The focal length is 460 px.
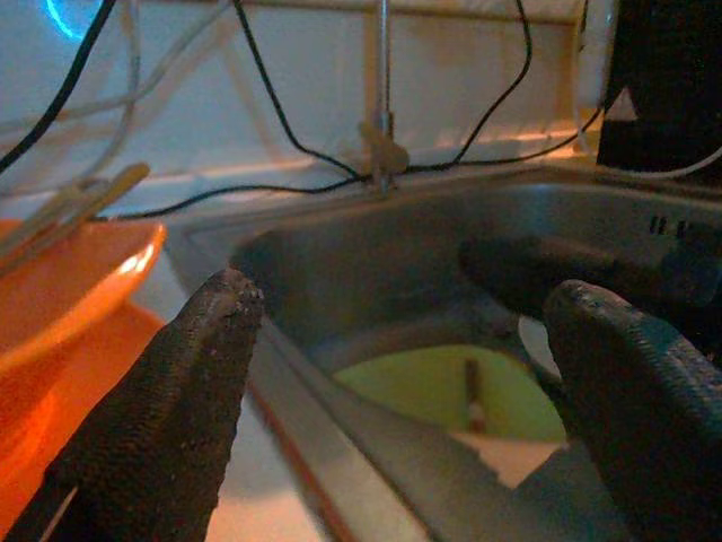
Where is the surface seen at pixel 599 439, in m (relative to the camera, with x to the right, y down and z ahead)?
(0.042, 0.030, 0.083)

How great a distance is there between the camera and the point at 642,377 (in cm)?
7.1

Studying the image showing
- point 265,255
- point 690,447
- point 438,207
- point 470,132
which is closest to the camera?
point 690,447

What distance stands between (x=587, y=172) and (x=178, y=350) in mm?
640

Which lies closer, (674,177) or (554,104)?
(674,177)

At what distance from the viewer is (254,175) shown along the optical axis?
0.507 metres

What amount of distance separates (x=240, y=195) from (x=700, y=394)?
0.476m

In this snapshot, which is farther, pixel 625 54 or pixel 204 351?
pixel 625 54

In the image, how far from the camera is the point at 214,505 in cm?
7.7

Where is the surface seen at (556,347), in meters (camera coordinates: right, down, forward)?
(0.041, 0.016, 0.099)

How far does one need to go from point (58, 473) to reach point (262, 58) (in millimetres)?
492

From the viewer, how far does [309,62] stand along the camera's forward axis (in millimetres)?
504

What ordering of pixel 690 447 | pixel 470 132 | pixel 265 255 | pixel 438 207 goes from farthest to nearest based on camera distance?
pixel 470 132 > pixel 438 207 > pixel 265 255 > pixel 690 447

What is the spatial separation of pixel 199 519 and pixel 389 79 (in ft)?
1.695

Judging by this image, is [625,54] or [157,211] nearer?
[157,211]

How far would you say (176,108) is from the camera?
454mm

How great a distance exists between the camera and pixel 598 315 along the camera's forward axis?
0.083 metres

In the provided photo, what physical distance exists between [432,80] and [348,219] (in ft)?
0.827

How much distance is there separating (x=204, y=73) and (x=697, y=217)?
516 millimetres

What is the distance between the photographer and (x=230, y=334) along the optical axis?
8.1 cm

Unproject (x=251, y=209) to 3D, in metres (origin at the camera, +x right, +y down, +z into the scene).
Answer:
(-0.116, -0.065, 0.461)

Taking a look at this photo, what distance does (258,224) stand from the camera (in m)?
0.431

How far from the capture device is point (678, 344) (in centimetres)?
7.1
